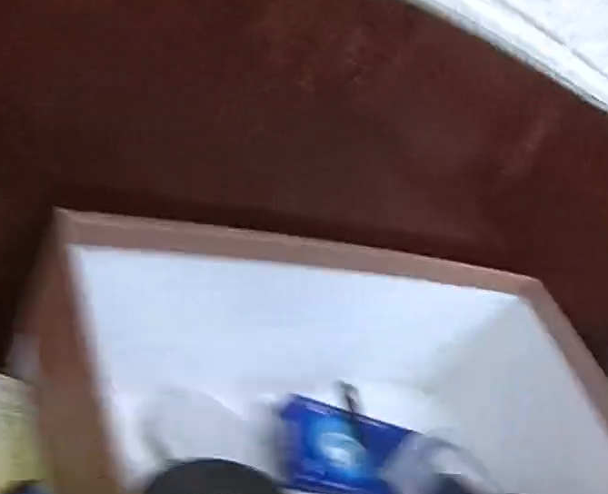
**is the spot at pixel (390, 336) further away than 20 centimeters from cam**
Yep.

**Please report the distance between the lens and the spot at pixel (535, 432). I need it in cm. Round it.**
40 centimeters.

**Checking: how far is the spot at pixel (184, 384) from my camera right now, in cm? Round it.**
34 centimeters.

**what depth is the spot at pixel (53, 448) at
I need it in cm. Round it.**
23 centimeters.

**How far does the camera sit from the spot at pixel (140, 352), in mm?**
311 millimeters.

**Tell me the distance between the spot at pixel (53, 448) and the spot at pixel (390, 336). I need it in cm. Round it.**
22 centimeters.

